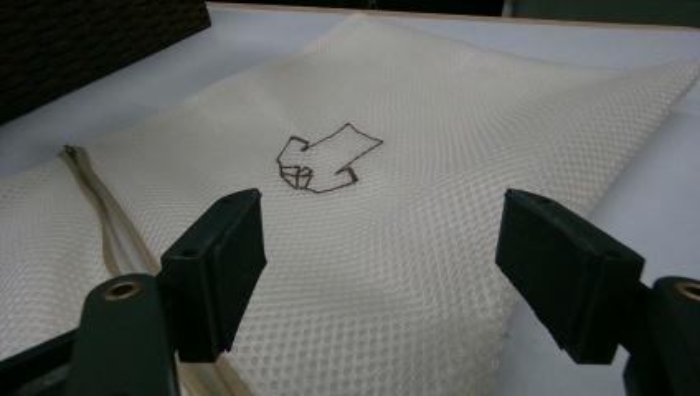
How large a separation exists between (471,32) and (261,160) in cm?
26.4

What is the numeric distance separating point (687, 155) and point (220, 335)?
25.0cm

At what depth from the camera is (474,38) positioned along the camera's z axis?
346 millimetres

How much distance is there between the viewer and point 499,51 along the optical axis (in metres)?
0.292

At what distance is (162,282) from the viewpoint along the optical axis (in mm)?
68

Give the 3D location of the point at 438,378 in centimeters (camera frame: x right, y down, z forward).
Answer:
(2.8, 5.7, 11.2)

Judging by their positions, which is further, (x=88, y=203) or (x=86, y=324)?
(x=88, y=203)

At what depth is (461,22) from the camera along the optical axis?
1.258 feet

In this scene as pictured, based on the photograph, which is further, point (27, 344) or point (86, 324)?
point (27, 344)

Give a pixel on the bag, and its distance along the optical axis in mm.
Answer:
[397,139], 227 mm

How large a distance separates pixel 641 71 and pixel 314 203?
21.4 cm

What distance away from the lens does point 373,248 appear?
0.536 feet

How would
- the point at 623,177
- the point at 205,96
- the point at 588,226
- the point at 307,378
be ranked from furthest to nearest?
the point at 205,96
the point at 623,177
the point at 307,378
the point at 588,226

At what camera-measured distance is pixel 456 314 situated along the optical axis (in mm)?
125

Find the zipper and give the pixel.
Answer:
(101, 198)

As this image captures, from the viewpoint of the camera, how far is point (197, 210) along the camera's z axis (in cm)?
18.8

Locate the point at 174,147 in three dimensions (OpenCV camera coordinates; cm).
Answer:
(-12.2, -3.5, 24.8)

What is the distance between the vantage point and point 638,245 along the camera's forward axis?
15.9 cm

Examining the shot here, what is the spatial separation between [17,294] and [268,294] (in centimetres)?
11.6
